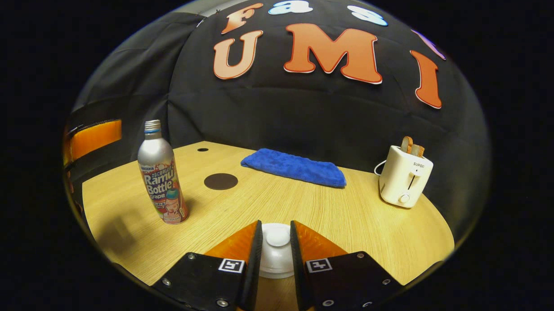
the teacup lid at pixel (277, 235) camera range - 12 centimetres
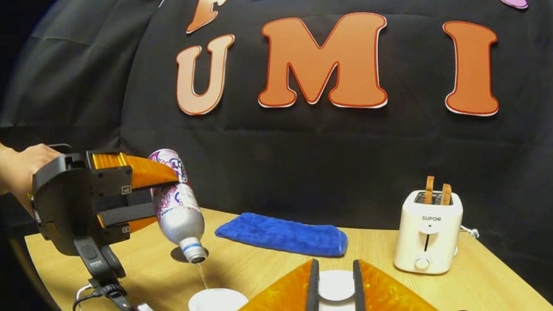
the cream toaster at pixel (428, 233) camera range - 31 centimetres
